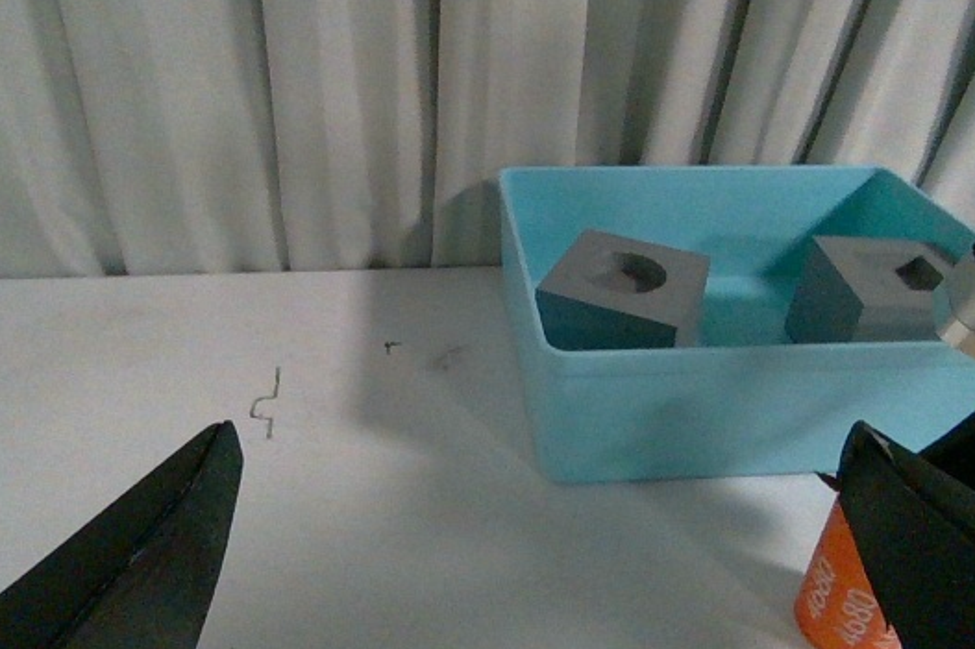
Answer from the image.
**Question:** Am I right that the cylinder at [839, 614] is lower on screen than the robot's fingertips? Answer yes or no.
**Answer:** Yes.

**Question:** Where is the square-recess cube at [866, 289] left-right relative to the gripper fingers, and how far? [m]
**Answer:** I'd say 0.248 metres to the right.

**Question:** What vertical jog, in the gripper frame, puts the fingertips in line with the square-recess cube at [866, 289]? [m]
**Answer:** The gripper should go 0.169 metres down.

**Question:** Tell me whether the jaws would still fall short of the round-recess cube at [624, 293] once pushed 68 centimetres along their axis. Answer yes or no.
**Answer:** No.

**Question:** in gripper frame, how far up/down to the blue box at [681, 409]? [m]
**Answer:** Go 0.191 metres down.

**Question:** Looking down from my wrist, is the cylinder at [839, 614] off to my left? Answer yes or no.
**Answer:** No.

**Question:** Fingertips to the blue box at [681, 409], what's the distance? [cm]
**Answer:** approx 31.8 centimetres

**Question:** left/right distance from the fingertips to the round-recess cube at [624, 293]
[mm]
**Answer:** That's 94 millimetres to the right.

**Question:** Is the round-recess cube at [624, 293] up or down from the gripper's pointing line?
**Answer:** Move the gripper down.

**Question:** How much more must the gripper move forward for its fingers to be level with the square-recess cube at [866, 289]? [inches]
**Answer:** The square-recess cube at [866, 289] is 12.5 inches ahead.

